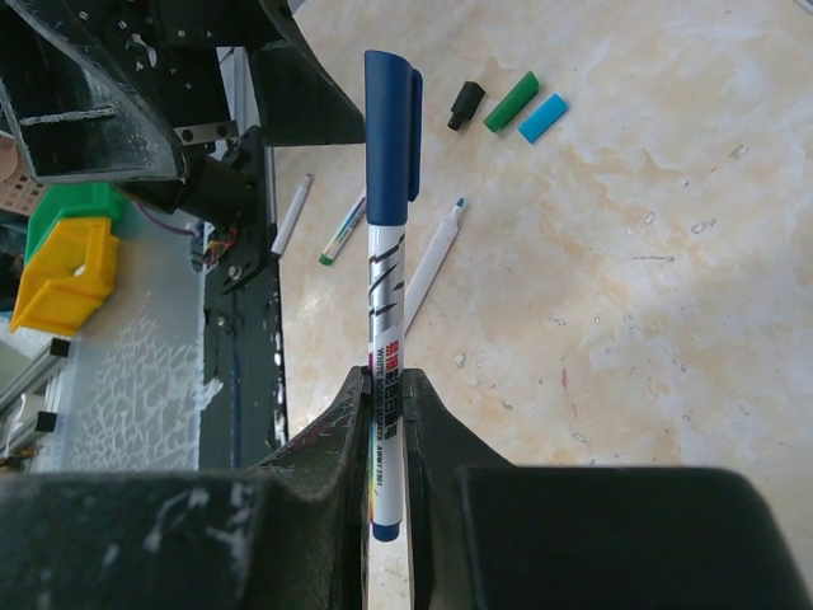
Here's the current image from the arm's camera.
### Which is the more faraway one, the black cap at (470,95) or the dark blue cap at (394,85)?
The black cap.

### Along its longest axis, how long is the dark blue cap at (394,85)? A rough figure will do.
0.04 metres.

### The dark blue cap at (394,85) to the black cap at (470,95), how far? A rough figure will do.
0.25 metres.

